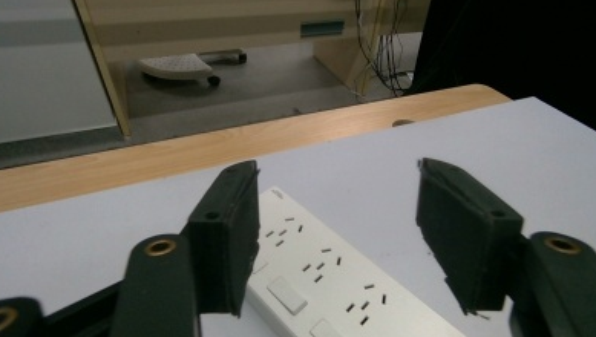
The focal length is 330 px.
Query: Work out how far the strip at (340, 287) is from the surface at (452, 320). [cm]
Result: About 9cm.
Query: which of the surface at (406, 2) and the strip at (340, 287) does the camera see from farther away
Result: The surface at (406, 2).
Query: Kindly provide the distance between the surface at (8, 72) and the surface at (302, 164). [cm]
Result: About 128cm.
